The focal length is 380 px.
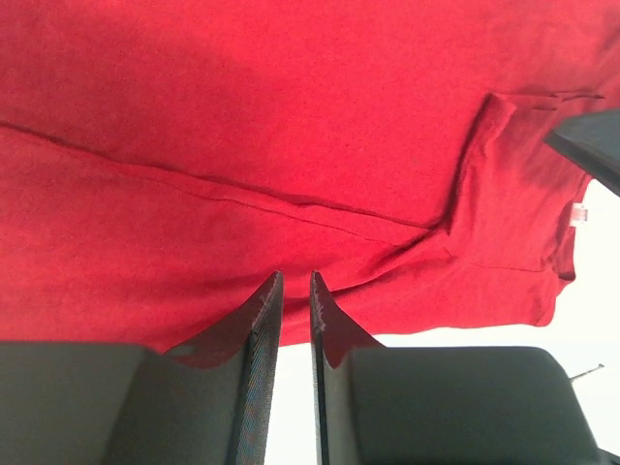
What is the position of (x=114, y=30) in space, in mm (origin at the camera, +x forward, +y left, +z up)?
(155, 80, 84)

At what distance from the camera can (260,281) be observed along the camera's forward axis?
0.225 m

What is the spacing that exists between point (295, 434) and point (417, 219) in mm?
193

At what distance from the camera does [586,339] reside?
59.4 cm

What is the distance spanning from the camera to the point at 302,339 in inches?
10.13

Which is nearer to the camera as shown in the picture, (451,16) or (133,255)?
(133,255)

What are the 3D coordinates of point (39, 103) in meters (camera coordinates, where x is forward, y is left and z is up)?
(0.149, 0.108, 0.053)

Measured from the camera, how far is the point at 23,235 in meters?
0.160

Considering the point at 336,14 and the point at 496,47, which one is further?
the point at 496,47

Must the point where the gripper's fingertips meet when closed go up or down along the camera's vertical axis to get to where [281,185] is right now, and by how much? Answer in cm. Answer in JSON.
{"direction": "up", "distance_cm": 4.6}

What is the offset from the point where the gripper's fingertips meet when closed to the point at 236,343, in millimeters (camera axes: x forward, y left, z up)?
(-69, 9, -6)

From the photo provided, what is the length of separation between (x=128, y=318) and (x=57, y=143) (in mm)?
88

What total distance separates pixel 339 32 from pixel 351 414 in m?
0.216

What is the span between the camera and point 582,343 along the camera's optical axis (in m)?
0.590

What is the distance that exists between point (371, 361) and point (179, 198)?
173mm

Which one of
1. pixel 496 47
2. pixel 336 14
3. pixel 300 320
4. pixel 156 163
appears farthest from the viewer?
pixel 496 47

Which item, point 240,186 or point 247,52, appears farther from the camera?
point 240,186

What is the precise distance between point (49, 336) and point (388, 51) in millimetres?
237

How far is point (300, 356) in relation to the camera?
27.2 centimetres

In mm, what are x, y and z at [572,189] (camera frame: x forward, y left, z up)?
(404, -281, 50)

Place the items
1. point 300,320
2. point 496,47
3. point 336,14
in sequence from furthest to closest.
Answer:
point 496,47 > point 300,320 > point 336,14

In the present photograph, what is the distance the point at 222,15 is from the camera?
0.572ft

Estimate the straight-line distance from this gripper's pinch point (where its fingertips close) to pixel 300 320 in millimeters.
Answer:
100

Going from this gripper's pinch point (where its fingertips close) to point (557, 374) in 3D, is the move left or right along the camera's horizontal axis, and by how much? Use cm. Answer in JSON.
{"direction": "right", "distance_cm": 2.8}

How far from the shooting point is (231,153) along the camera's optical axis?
0.197 metres

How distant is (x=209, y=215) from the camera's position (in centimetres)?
20.0

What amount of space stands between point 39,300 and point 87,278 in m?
0.021
